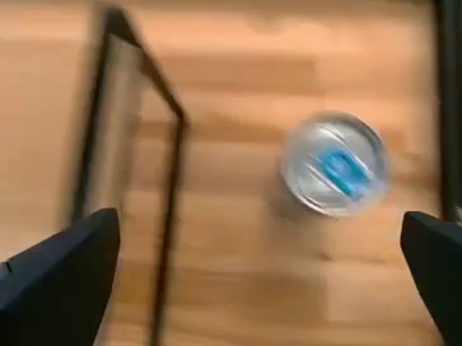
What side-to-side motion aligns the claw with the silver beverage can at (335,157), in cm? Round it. right: 4
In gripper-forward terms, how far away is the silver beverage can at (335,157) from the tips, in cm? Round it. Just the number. 9
